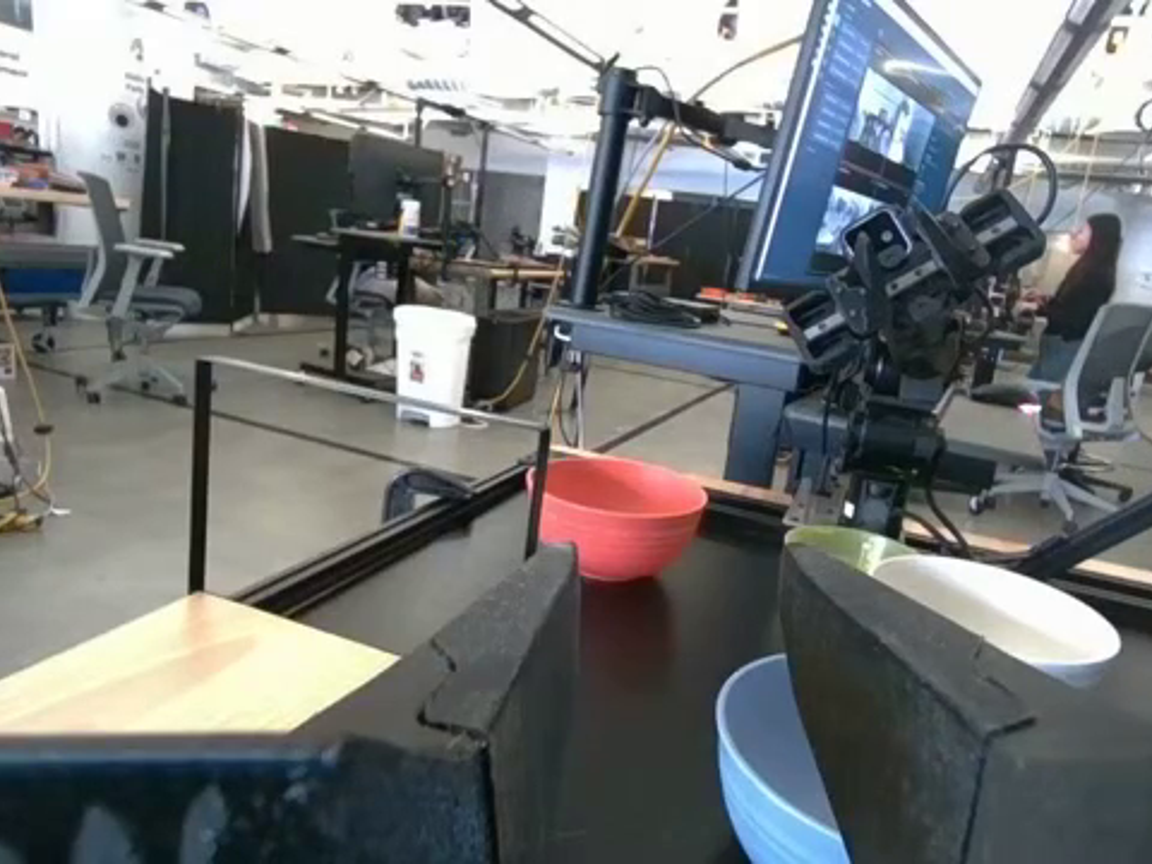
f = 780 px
Along the viewing direction, how far away is the white bowl near x=1028, y=620? Measure in cm. Just the number. 53.1
To grasp the red bowl near x=630, y=526, what opening width is needed? Measure in cm. Just the number. 11.9
Please determine how far apart the red bowl near x=630, y=526 and the white bowl near x=1028, y=620 are. Measure in cm. Just the number. 28.4
